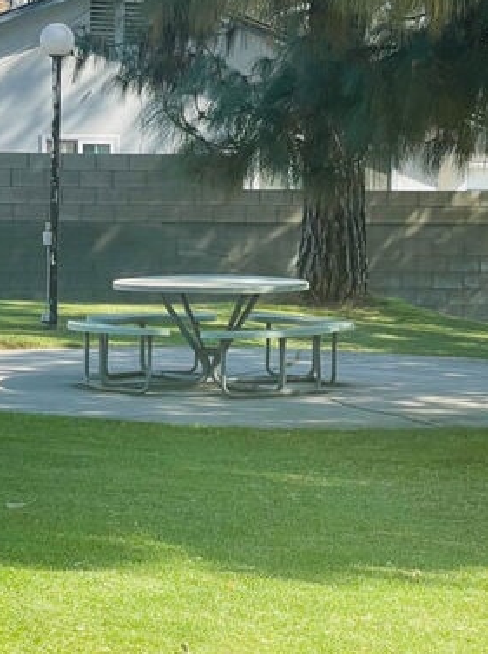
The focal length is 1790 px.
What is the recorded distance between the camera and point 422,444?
1122cm

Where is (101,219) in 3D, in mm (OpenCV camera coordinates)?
(-1937, -1466, 24396)

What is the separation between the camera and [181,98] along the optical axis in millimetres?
21120

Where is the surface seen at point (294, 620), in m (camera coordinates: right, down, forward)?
(0.18, 1.03, 6.34)

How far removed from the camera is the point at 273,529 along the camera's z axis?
8.17 m

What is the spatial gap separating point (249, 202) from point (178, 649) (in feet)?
62.5

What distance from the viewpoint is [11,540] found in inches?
298

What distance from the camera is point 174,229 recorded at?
24657 mm

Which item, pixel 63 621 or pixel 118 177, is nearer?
pixel 63 621

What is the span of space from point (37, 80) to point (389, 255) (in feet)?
27.4

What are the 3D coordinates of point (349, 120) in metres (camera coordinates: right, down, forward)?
(0.89, -1.73, 14.92)

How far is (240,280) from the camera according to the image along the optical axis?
47.8 ft

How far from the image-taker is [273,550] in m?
7.65

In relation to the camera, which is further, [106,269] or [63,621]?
[106,269]

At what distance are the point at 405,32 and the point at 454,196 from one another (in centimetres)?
1145

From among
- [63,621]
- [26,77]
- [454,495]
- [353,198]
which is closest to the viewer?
[63,621]

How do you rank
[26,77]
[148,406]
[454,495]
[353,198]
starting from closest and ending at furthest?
[454,495], [148,406], [353,198], [26,77]

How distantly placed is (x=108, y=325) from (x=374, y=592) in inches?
284

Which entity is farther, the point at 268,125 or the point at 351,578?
the point at 268,125

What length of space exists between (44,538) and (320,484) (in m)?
2.28

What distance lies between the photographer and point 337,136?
16874mm

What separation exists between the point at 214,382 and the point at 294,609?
308 inches

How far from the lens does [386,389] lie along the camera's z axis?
47.5ft
